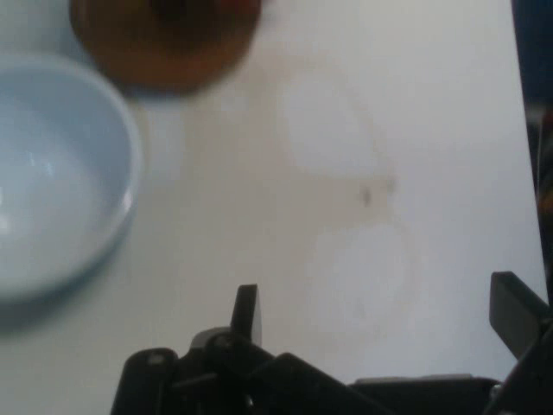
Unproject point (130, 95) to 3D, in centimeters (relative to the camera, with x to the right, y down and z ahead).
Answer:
(-11.2, -8.5, 40.0)

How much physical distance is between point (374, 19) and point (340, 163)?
0.140 m

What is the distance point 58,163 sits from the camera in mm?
369

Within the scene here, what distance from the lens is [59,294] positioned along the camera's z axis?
344 millimetres

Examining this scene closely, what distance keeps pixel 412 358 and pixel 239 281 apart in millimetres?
125

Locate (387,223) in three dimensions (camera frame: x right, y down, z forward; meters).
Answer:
(0.080, 0.012, 0.380)

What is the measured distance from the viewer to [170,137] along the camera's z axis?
393 mm

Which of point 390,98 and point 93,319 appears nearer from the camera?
point 93,319

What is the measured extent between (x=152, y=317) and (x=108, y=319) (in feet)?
0.092

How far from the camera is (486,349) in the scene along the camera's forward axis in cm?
35.1

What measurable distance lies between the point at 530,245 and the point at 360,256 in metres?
0.125

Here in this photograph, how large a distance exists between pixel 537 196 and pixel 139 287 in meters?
0.304

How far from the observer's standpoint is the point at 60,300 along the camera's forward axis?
343 millimetres

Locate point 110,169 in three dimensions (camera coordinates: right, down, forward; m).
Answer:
(-0.112, -0.025, 0.351)

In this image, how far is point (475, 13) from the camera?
45.6 cm

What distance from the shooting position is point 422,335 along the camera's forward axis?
0.352m

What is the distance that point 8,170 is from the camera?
0.359 meters

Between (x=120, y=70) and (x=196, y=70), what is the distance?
0.056 m

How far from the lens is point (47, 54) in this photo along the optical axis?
1.343 ft
